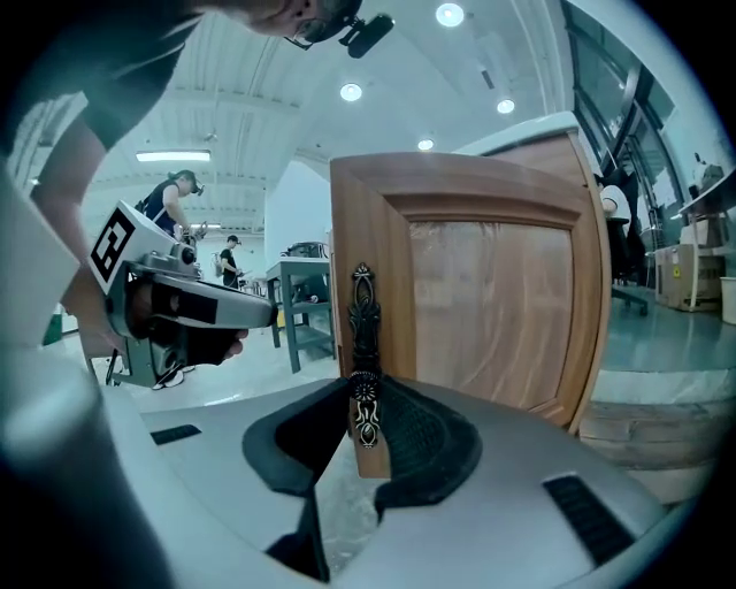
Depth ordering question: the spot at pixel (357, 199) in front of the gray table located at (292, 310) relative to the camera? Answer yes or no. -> Yes.
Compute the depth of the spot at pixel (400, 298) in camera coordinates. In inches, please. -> 4.4 inches.
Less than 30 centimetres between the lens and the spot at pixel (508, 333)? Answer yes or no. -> Yes.
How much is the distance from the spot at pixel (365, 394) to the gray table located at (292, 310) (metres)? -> 1.085 metres.
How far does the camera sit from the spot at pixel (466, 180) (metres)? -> 0.107 metres.
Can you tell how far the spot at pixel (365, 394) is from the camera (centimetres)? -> 9.8 centimetres.
